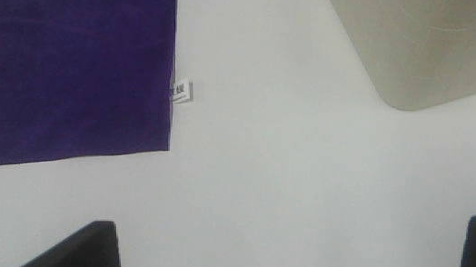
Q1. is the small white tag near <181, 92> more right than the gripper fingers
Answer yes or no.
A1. No

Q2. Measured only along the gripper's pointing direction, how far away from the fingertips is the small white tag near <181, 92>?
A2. About 34 cm

